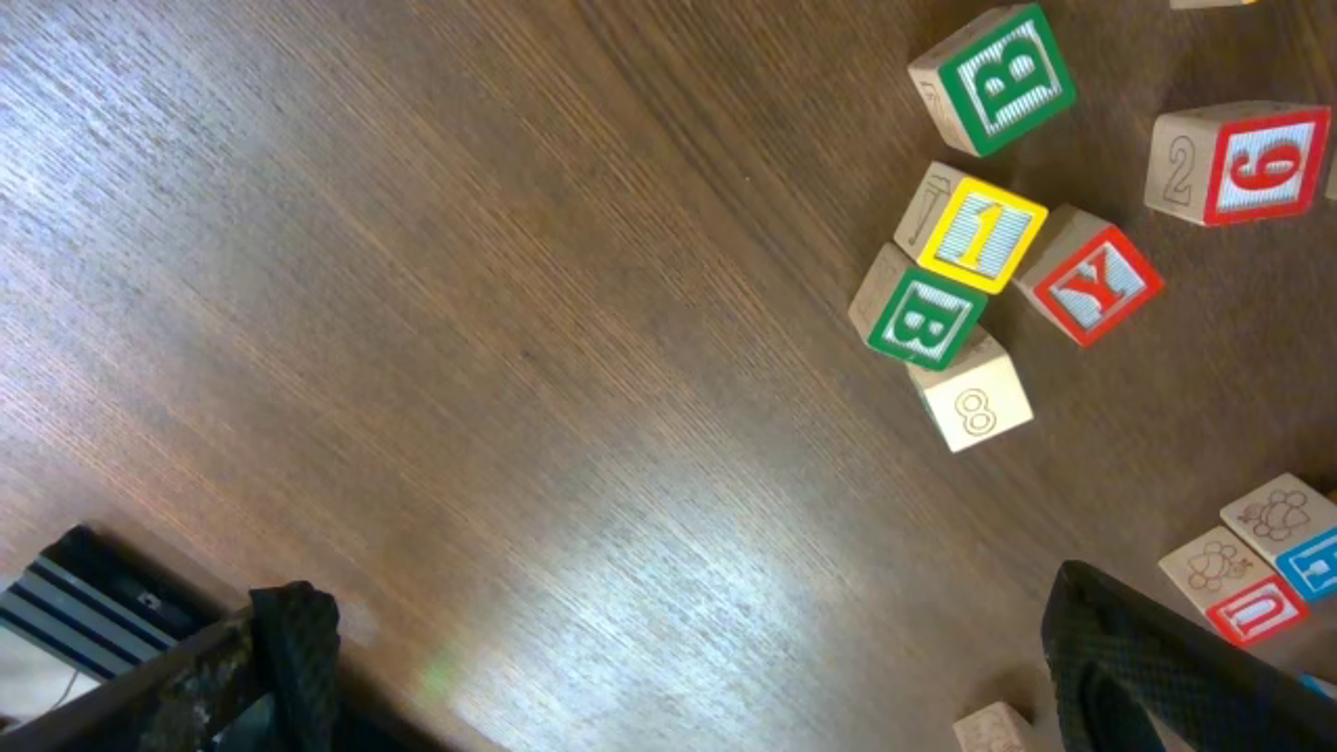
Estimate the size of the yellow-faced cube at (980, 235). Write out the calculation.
Physical size ≈ 3.8 cm
Opposite edges: (911, 201), (1022, 256)
Apparent size = √((1022 - 911)² + (256 - 201)²) = 124 px
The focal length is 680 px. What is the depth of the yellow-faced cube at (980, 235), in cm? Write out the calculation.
Depth = focal length · physical size / apparent size = 680 · 3.8 / 124 = 20.8 cm
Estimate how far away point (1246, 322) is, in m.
0.247
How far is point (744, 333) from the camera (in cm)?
25.9
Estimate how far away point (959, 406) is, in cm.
23.4
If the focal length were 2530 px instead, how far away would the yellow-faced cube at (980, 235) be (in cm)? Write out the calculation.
Depth = focal length · physical size / apparent size = 2530 · 3.8 / 124 = 77.5 cm
